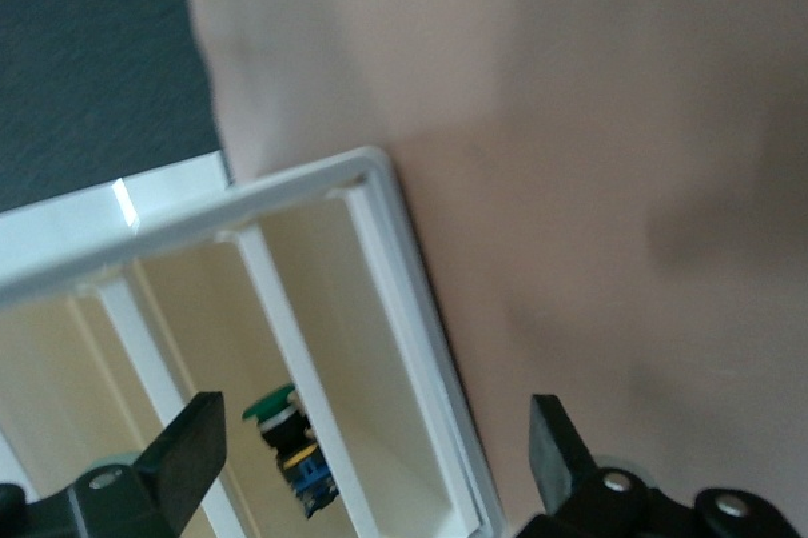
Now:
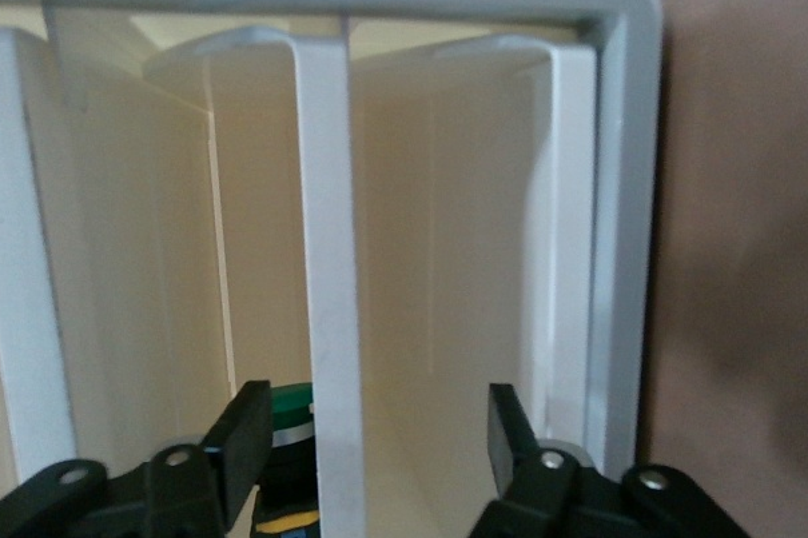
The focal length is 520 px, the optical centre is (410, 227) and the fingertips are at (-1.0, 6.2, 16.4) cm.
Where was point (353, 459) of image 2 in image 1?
[329, 421]
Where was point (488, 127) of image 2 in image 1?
[331, 219]
